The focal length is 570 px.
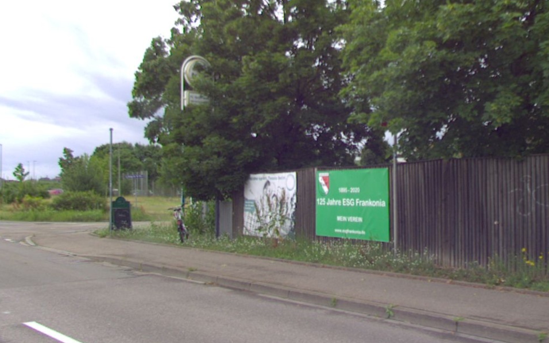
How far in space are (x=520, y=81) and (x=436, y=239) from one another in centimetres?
331

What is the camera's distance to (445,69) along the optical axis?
8567mm

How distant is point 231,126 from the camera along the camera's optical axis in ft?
55.6

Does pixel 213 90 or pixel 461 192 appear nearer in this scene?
pixel 461 192

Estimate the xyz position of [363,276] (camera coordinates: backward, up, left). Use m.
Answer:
(-9.77, -1.77, -1.55)

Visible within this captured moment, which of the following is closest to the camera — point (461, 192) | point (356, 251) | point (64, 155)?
point (461, 192)

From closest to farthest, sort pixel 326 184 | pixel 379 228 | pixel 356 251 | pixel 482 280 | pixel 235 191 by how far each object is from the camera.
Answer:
pixel 482 280 < pixel 356 251 < pixel 379 228 < pixel 326 184 < pixel 235 191

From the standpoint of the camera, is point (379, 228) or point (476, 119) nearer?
point (476, 119)

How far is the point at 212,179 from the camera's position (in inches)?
629

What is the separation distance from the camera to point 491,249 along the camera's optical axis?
9.40m

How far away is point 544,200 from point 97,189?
4063cm

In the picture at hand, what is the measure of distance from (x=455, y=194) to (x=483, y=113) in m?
1.75

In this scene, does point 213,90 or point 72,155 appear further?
point 72,155

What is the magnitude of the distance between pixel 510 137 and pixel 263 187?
22.4 ft

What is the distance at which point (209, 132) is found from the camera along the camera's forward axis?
16506 millimetres

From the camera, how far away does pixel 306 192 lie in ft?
45.7

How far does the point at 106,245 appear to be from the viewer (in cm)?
1844

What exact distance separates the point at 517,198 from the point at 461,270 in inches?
57.4

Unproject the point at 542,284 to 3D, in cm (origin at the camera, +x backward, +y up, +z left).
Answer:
(-776, -156, -381)

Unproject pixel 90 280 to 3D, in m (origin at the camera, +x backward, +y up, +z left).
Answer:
(-10.99, -1.97, 3.37)

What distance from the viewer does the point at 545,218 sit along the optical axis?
851 centimetres

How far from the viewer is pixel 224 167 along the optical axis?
15.9 meters

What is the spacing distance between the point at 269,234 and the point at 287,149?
13.6 ft
